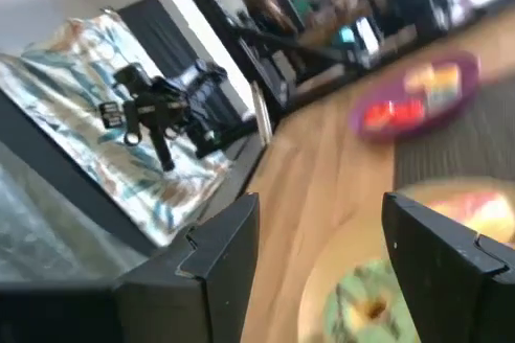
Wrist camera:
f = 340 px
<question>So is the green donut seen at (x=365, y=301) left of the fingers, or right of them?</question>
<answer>Pretty sure it's right.</answer>
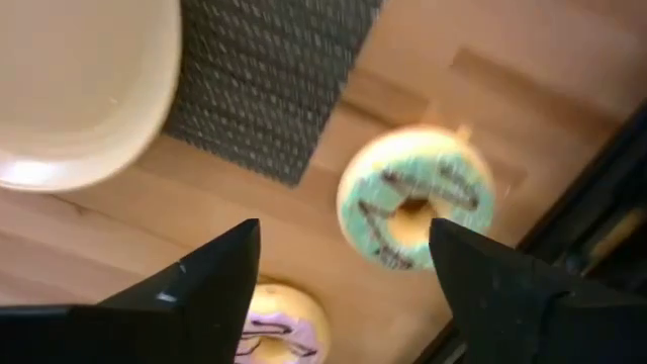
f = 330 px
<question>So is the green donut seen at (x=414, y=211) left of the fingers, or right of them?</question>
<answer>Pretty sure it's right.</answer>
